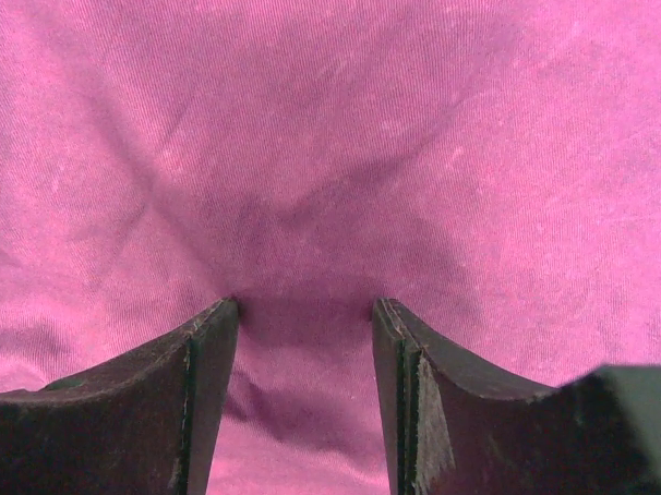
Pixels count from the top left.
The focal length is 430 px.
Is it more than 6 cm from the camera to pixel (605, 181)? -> Yes
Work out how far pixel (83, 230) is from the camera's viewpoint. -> Around 14.4 cm.
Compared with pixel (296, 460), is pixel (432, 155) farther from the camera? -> No
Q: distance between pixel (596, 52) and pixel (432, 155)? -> The distance is about 5.4 cm.
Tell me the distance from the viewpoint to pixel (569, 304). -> Somewhere near 15.4 cm.
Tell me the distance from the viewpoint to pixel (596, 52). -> It's about 12.5 cm away.
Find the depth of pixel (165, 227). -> Roughly 14.4 cm from the viewpoint.
